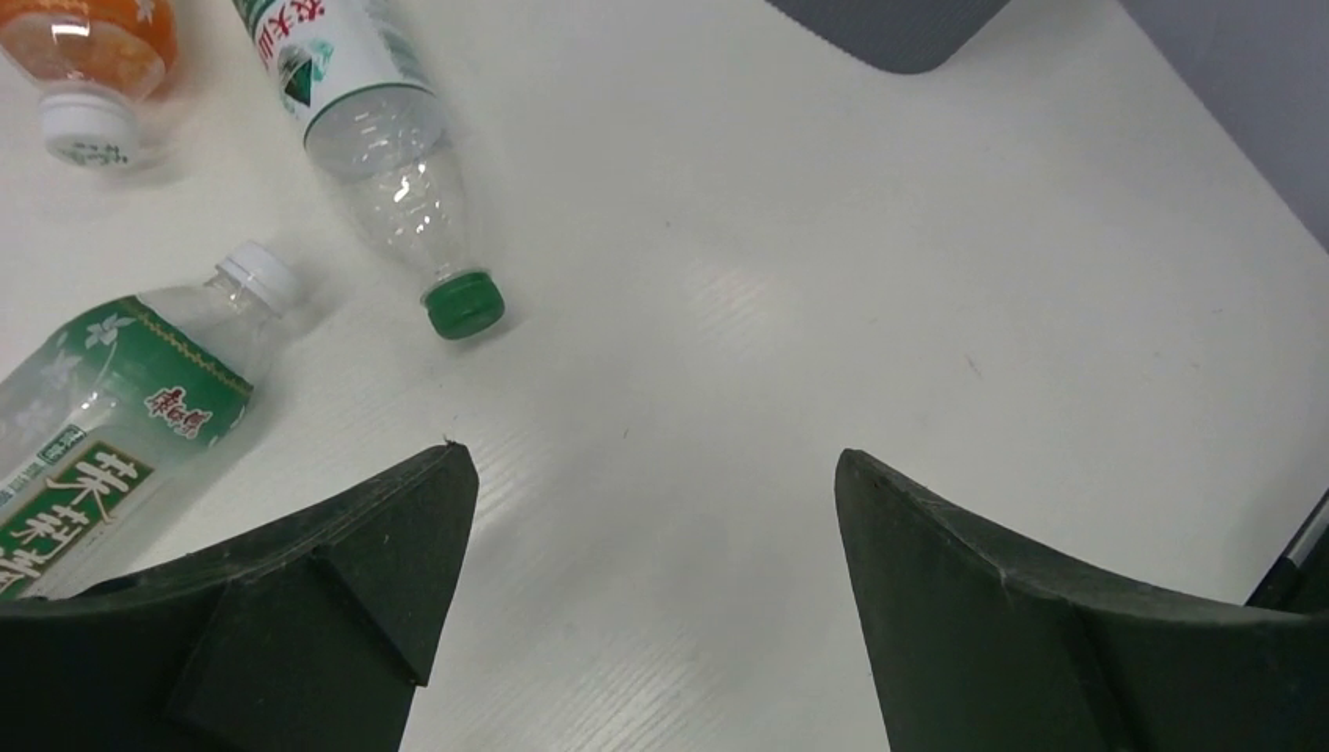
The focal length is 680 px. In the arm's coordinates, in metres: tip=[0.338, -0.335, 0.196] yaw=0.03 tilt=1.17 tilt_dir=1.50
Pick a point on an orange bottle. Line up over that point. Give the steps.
Orange bottle: pixel (86, 47)
Where the gripper would land: (577, 517)
Offset right in the image ≈ -0.211 m
Offset up in the image ≈ 0.179 m
Image right, in the arm's axes = (cos(yaw), sin(yaw)) = (cos(0.03), sin(0.03)) = (1.000, 0.030)
Image up, in the arm's axes = (-sin(yaw), cos(yaw)) = (-0.030, 1.000)
Move = offset right · image right + offset up · image up = -0.211 · (1.000, 0.030) + 0.179 · (-0.030, 1.000) = (-0.216, 0.173) m
Target = tip + move = (0.338, -0.335) + (-0.216, 0.173) = (0.122, -0.162) m
Length of the move = √((-0.216)² + 0.173²) = 0.277 m
Lined up before the move (within 0.02 m)? 0.277 ≥ 0.02, so no
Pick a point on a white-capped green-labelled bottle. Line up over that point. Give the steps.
White-capped green-labelled bottle: pixel (118, 408)
Where the gripper would land: (577, 517)
Offset right in the image ≈ -0.165 m
Offset up in the image ≈ 0.029 m
Image right, in the arm's axes = (cos(yaw), sin(yaw)) = (cos(0.03), sin(0.03)) = (1.000, 0.030)
Image up, in the arm's axes = (-sin(yaw), cos(yaw)) = (-0.030, 1.000)
Move = offset right · image right + offset up · image up = -0.165 · (1.000, 0.030) + 0.029 · (-0.030, 1.000) = (-0.166, 0.024) m
Target = tip + move = (0.338, -0.335) + (-0.166, 0.024) = (0.172, -0.311) m
Length of the move = √((-0.166)² + 0.024²) = 0.168 m
Lined up before the move (within 0.02 m)? 0.168 ≥ 0.02, so no
